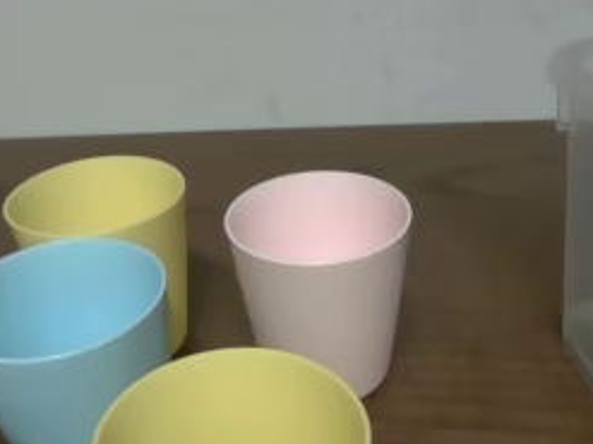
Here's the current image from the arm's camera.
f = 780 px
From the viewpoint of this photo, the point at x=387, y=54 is 57.1 cm away.
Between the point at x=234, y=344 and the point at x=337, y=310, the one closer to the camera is the point at x=337, y=310.
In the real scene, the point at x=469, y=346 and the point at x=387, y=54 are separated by 27.2 cm, point to point.
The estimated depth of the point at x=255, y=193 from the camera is 34.2 cm.
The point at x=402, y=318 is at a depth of 39.1 cm.
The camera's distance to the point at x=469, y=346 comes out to 36.7 cm.
